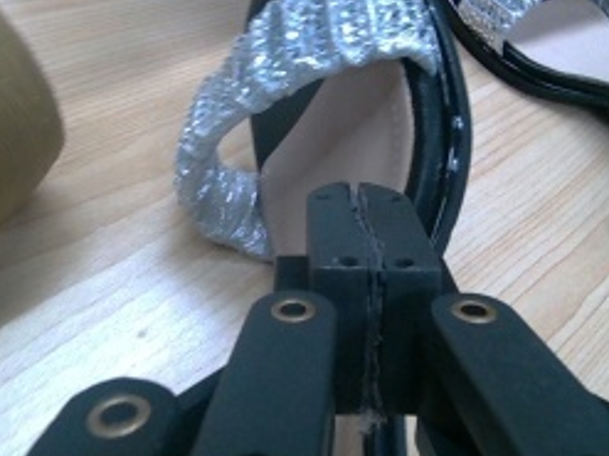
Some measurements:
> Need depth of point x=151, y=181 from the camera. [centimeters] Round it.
about 19 centimeters
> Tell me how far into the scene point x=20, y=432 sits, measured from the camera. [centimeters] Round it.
about 15 centimeters
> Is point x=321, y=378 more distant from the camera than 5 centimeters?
yep
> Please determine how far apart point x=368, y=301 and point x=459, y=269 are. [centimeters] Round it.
about 13 centimeters
